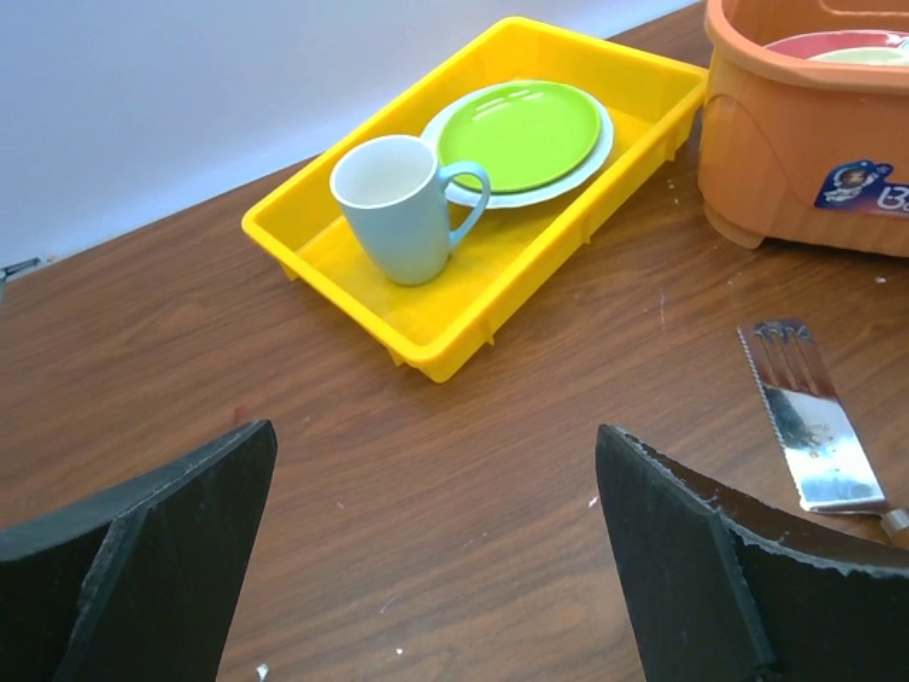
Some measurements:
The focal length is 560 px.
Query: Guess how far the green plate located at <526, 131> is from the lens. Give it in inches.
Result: 20.2 inches
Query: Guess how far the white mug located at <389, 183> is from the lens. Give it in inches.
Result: 17.1 inches
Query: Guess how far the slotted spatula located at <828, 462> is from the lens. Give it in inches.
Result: 13.5 inches
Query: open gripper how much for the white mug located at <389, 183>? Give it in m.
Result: 0.114 meters
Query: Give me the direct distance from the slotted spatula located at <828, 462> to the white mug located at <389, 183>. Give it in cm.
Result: 36.2 centimeters
